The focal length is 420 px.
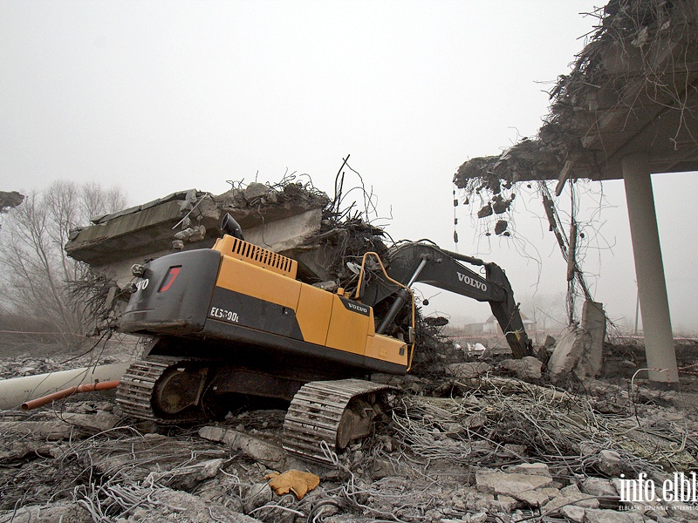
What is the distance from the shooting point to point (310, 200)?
17.4 ft

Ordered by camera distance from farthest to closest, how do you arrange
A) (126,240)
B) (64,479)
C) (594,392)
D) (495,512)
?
1. (126,240)
2. (594,392)
3. (64,479)
4. (495,512)

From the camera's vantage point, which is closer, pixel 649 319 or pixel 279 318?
pixel 279 318

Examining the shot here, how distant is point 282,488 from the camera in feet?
7.86

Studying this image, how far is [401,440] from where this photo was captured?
335 cm

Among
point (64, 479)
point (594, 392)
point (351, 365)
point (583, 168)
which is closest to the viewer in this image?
point (64, 479)

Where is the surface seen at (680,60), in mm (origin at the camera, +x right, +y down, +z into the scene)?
(4026, -2444, 4923)

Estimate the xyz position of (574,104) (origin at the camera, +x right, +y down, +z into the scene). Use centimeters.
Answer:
(338, -235, 612)

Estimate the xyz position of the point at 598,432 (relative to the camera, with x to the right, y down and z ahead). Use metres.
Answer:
(2.00, 1.37, 3.26)

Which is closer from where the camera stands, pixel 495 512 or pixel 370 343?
pixel 495 512

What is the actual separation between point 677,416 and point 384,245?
3732 millimetres

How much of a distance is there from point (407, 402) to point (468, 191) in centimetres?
518

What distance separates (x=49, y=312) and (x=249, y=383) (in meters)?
16.9

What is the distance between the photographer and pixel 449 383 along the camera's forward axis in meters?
4.85

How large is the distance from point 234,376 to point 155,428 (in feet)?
2.55

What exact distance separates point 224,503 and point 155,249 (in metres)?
4.65

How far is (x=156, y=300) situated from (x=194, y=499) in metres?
1.50

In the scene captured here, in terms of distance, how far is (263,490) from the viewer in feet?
7.68

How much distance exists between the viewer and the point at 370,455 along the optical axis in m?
3.05

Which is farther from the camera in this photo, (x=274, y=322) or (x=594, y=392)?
(x=594, y=392)

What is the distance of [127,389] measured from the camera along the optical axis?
12.0 feet

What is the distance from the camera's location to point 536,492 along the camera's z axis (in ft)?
7.53

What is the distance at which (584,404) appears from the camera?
399cm
